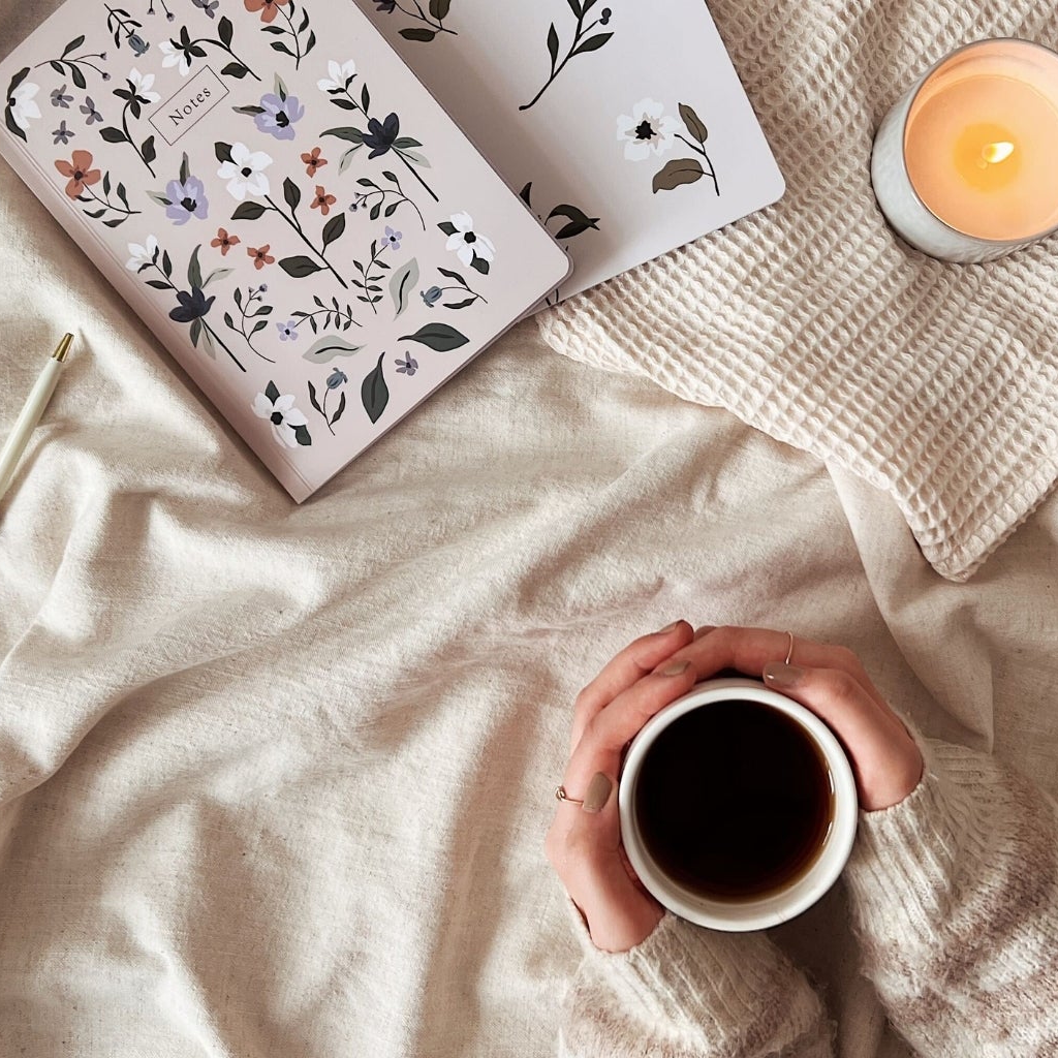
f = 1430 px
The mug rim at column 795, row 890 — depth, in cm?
The mug rim at column 795, row 890 sits about 47.5 centimeters away.

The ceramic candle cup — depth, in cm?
The ceramic candle cup sits about 54.5 centimeters away.

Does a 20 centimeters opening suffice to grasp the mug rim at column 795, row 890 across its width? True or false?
True.

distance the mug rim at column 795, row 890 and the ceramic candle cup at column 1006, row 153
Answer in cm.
About 28.6 centimeters, straight-line.

